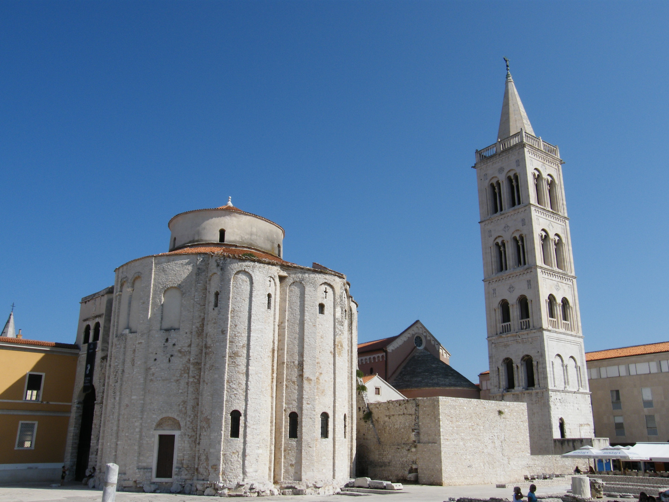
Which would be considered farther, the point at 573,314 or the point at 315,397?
the point at 573,314

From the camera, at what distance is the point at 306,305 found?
2681 cm

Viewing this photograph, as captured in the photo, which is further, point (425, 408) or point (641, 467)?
point (641, 467)

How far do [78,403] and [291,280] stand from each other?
45.8ft

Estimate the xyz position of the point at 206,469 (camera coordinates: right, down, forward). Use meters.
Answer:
(-5.19, 8.83, 23.00)

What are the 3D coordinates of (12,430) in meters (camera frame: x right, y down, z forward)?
(-16.15, 9.00, 28.47)

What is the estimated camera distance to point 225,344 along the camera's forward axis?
24453 mm

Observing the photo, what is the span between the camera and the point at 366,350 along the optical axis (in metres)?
45.7

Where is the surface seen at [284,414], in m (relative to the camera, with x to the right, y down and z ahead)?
(-2.18, 7.19, 24.98)

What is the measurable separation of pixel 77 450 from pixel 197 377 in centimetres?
1042

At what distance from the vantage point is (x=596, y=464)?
33375 mm

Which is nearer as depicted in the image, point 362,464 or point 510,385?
point 362,464

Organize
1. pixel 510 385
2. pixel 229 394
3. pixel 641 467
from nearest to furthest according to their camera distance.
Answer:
pixel 229 394
pixel 641 467
pixel 510 385

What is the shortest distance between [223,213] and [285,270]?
222 inches

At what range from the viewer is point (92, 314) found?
1261 inches

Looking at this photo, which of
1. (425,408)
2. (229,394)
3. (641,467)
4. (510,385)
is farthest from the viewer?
(510,385)

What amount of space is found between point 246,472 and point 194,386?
4264 mm

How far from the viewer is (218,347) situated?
24.5m

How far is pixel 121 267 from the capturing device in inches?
1104

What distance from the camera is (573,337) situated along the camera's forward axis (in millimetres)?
40938

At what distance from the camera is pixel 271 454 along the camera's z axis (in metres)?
24.2

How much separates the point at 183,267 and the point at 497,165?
2859cm

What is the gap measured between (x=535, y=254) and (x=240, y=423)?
25959 millimetres
